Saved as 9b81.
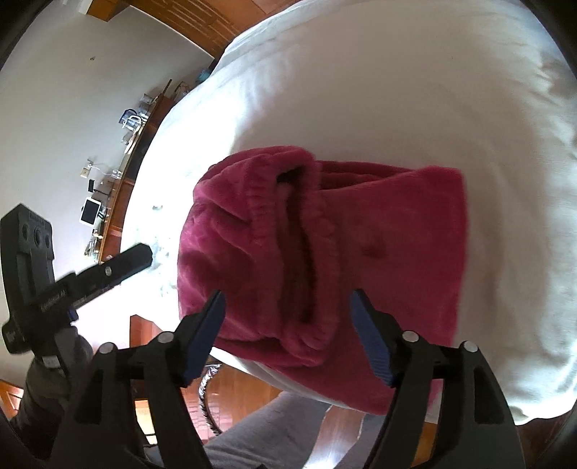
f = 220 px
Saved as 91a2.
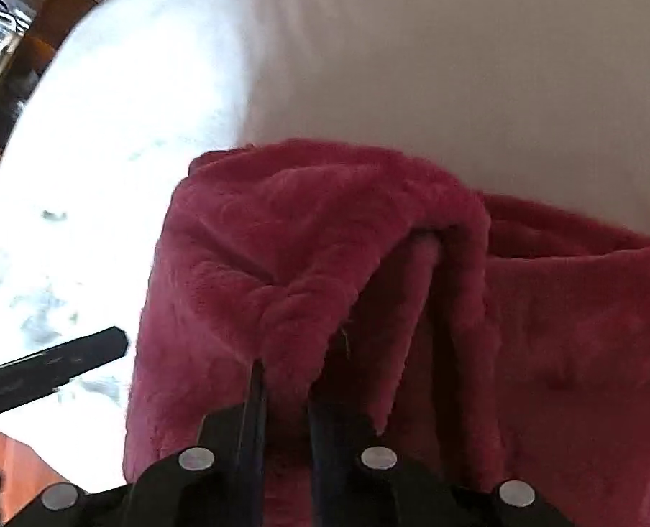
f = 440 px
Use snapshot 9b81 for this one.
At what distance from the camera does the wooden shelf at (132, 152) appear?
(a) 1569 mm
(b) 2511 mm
a
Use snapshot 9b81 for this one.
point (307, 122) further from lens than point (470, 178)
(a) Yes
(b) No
a
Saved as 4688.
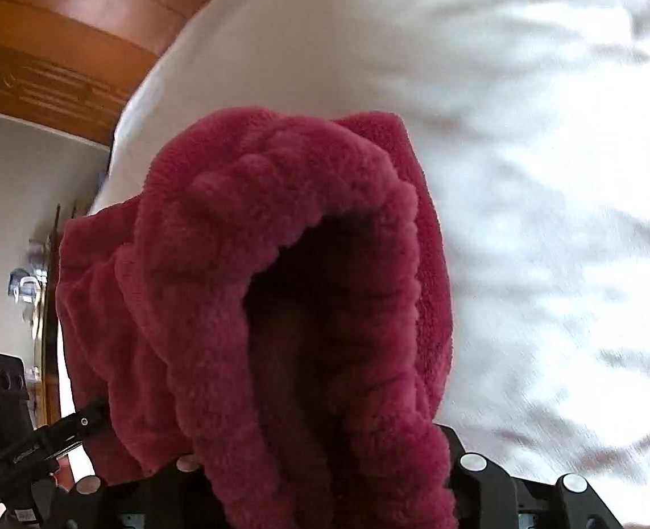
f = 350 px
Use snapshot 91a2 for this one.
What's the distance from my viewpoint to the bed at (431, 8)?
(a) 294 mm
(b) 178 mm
a
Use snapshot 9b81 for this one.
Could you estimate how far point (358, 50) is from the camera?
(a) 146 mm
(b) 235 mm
b
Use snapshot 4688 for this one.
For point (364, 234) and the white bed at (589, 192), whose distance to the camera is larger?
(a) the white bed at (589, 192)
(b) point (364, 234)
a
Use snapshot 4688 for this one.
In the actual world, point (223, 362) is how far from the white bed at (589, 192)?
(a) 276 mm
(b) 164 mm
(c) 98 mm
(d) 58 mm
b
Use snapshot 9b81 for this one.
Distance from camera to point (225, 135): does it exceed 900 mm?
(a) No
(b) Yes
a
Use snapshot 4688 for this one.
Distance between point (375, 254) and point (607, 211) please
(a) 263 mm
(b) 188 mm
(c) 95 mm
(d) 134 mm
d
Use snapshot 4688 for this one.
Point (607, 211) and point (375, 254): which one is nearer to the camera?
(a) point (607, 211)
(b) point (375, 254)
b
